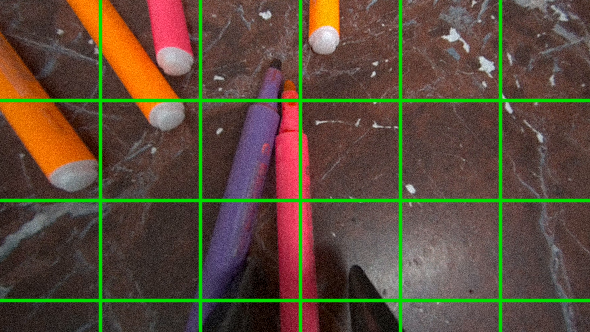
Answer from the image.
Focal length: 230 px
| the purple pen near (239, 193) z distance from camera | 3.7 in |
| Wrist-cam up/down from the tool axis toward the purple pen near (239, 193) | up |
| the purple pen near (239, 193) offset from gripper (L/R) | 1.0 in to the left |
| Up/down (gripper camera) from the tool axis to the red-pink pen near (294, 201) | up |
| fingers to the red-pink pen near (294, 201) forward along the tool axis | 0.5 in |
